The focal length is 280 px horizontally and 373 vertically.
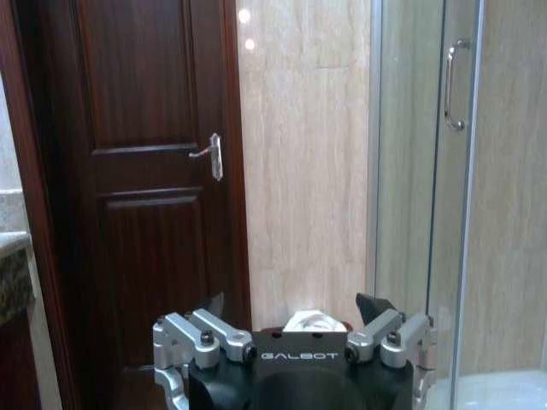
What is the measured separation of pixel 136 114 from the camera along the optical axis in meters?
1.13

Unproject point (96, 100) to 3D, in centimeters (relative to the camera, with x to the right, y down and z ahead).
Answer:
(-73.3, -33.0, 111.1)

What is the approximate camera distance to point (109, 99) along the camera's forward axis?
1.11 m

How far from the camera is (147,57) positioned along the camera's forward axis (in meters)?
1.11

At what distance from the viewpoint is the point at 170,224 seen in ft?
3.94

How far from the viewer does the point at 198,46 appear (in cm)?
111.2

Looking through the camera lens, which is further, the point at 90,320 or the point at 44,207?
the point at 90,320

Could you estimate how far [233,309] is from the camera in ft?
3.75

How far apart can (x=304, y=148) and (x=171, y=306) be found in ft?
2.62

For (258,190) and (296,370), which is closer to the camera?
(296,370)

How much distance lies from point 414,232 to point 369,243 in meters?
0.29

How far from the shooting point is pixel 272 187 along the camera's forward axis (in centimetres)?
111.0

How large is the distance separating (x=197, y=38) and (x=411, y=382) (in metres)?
1.20

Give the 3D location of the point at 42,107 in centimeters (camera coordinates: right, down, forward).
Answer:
(-89.0, -28.9, 103.9)

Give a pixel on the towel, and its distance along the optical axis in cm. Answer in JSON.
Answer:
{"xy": [313, 321], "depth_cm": 110.7}

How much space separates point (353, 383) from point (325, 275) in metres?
1.09

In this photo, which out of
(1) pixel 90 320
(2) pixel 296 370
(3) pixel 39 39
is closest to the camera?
(2) pixel 296 370

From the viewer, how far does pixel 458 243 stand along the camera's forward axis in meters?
0.70
